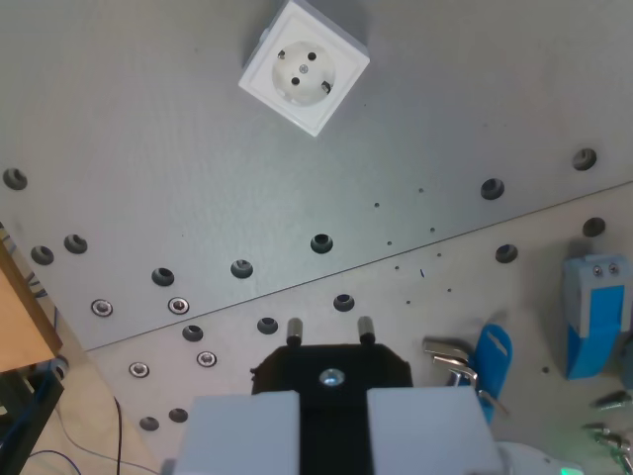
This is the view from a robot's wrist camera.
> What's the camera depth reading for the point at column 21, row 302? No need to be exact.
Around 54 centimeters.
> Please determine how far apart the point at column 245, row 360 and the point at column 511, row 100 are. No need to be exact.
Around 31 centimeters, point to point.
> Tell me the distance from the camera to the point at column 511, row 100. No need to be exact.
About 44 centimeters from the camera.
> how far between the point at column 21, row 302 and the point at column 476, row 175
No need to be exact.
Roughly 40 centimeters.
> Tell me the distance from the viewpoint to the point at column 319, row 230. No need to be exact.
The camera is 49 centimeters from the point at column 319, row 230.
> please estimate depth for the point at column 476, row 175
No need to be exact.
Close to 47 centimeters.
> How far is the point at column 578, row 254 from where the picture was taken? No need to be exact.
50 centimeters.
